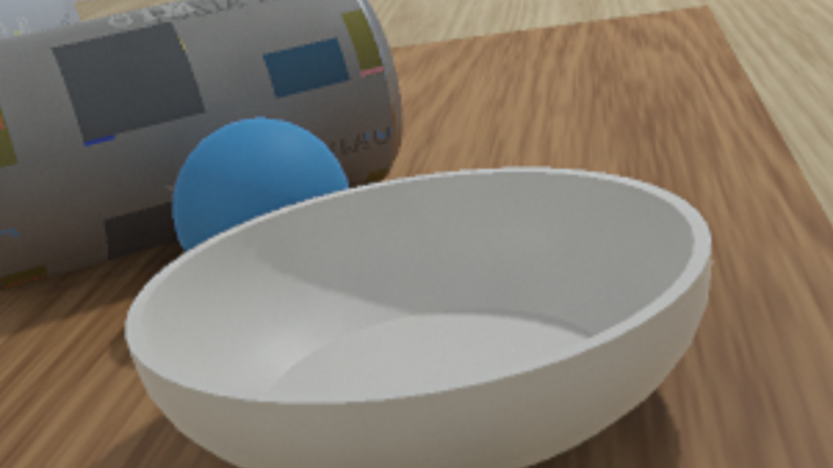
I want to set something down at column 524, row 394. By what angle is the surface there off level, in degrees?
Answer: 85 degrees
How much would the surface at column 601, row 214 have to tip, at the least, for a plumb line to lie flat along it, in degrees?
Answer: 13 degrees
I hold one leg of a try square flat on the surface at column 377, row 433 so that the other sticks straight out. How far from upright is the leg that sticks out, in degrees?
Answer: 82 degrees
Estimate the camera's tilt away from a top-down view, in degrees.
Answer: 71 degrees
